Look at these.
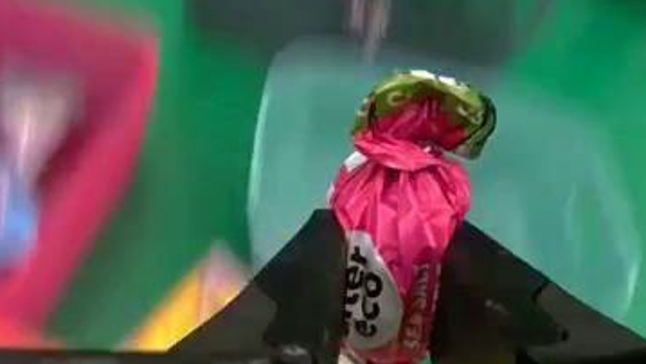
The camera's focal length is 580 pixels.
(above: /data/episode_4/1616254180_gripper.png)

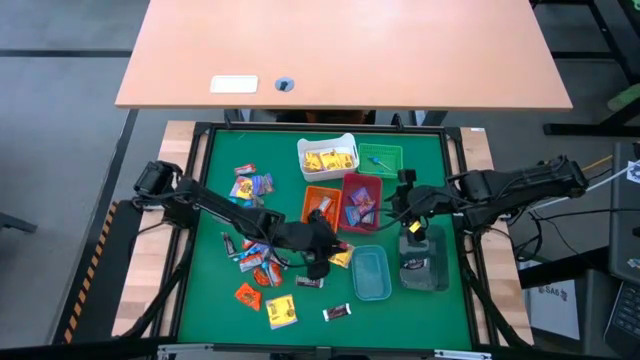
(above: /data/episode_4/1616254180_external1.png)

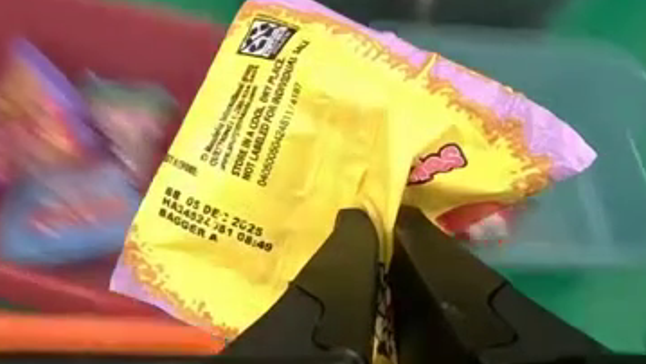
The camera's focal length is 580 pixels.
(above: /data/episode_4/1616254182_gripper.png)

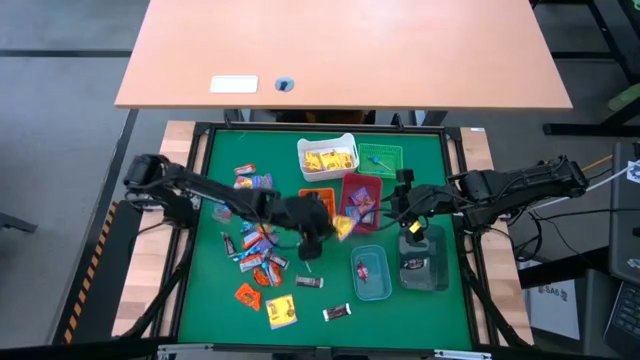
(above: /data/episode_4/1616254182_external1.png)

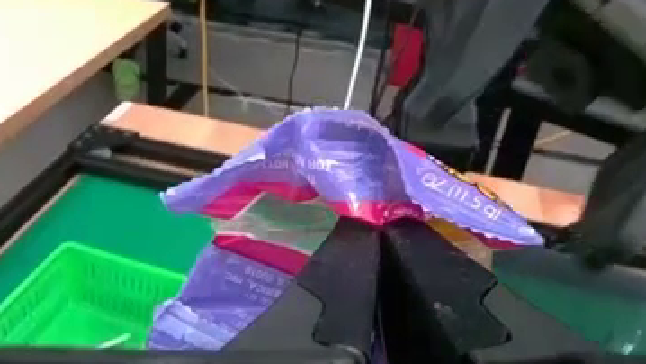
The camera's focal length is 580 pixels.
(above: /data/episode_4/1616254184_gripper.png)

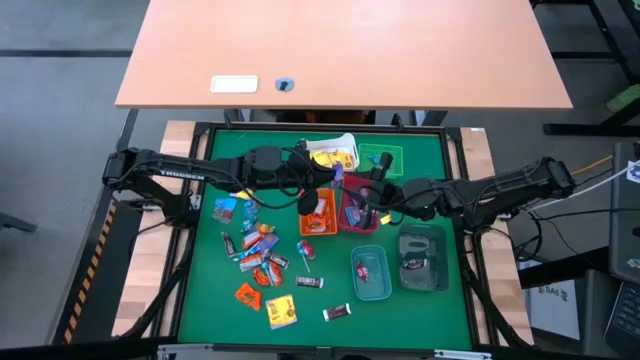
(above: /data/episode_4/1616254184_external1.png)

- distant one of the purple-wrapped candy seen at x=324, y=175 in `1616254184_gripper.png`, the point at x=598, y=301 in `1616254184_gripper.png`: the point at x=598, y=301 in `1616254184_gripper.png`
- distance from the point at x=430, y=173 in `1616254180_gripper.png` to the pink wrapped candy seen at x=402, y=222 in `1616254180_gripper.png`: 1 cm
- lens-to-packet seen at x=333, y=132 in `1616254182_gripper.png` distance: 11 cm
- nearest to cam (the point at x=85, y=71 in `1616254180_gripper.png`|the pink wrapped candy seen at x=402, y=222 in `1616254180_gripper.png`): the pink wrapped candy seen at x=402, y=222 in `1616254180_gripper.png`
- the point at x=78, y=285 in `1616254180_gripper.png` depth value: 24 cm
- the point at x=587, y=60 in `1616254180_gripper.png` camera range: 41 cm
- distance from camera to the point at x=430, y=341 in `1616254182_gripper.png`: 7 cm
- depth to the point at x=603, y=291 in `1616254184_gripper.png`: 50 cm
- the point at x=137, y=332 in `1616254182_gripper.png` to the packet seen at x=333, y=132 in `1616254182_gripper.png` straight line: 12 cm
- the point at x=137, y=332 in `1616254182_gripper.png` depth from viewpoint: 19 cm
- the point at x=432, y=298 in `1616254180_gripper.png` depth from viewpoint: 9 cm
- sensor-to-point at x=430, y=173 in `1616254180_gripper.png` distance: 10 cm
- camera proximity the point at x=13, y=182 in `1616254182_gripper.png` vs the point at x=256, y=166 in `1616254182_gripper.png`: the point at x=256, y=166 in `1616254182_gripper.png`
